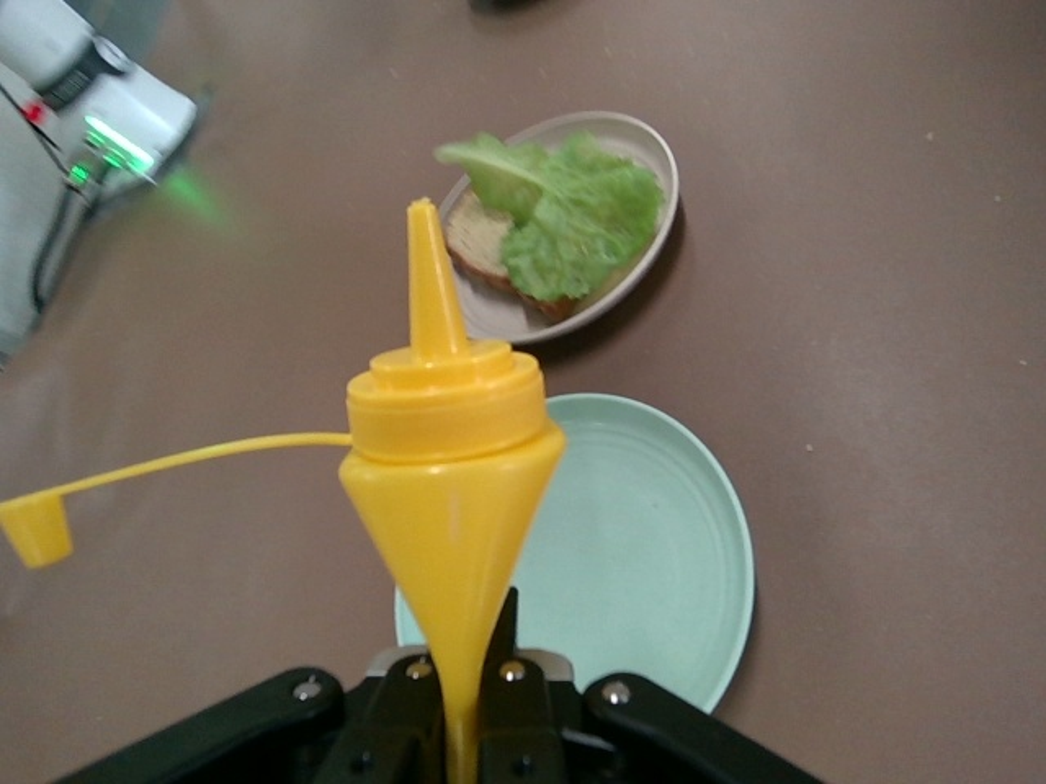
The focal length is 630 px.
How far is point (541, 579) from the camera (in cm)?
34.4
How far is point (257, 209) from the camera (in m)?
0.704
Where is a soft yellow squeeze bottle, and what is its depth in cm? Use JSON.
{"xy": [448, 466], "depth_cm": 11.1}
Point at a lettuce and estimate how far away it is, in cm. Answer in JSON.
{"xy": [582, 204], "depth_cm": 40.7}
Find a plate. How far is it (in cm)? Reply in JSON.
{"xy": [633, 579], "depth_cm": 32.1}
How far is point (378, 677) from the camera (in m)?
0.120
